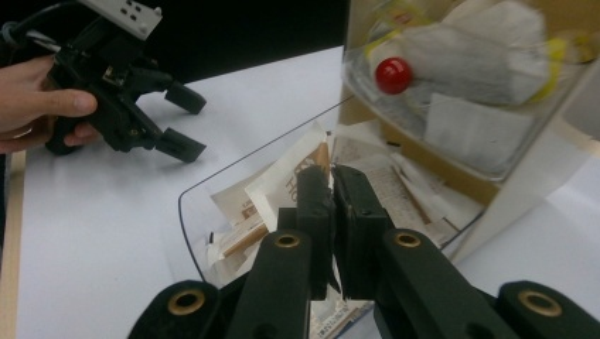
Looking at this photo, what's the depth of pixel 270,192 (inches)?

5.6 in

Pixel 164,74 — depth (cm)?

32.2 cm

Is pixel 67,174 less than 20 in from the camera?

yes

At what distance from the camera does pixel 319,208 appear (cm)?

8.2 cm

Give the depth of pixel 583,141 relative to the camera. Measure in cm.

17.5 cm

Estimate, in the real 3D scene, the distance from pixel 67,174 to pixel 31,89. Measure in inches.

3.0 in

